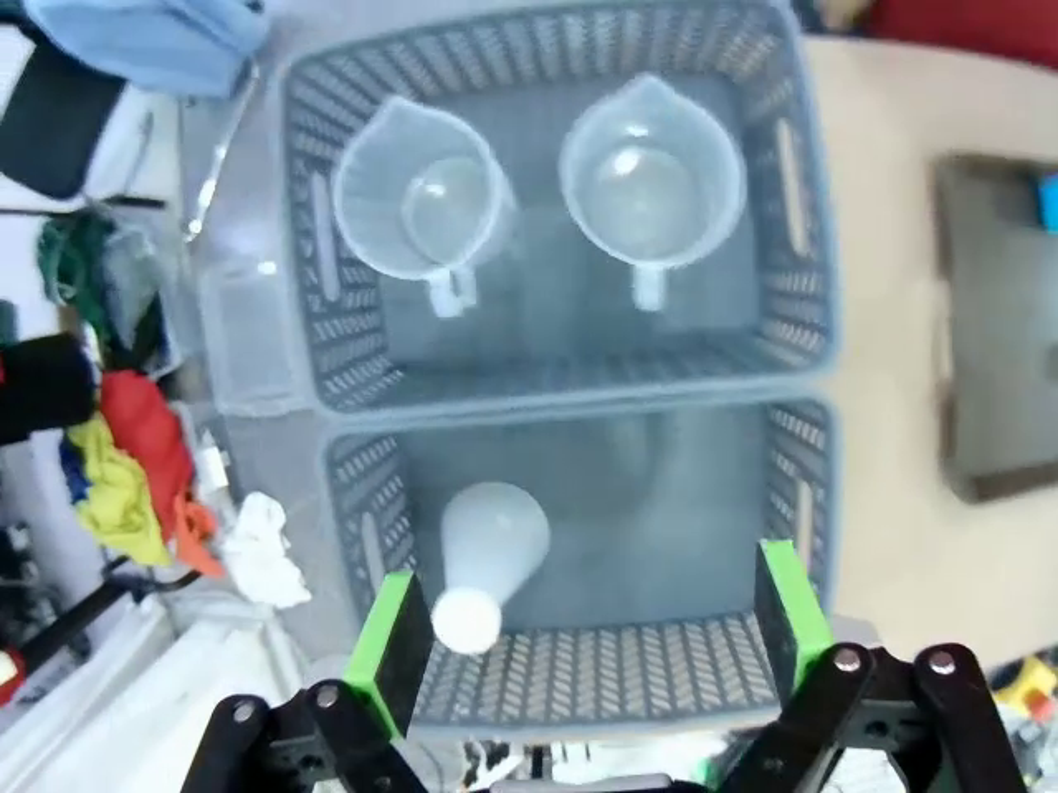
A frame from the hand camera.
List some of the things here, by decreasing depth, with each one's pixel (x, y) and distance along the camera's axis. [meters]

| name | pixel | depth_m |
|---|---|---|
| white cloth | [253, 552] | 1.449 |
| red cloth | [141, 423] | 1.229 |
| yellow cloth | [118, 512] | 1.201 |
| gray plastic basket | [638, 608] | 0.472 |
| gray plastic basket | [556, 322] | 0.431 |
| clear plastic measuring cup | [419, 194] | 0.416 |
| gray tray | [1000, 433] | 0.414 |
| clear plastic measuring cup | [648, 175] | 0.400 |

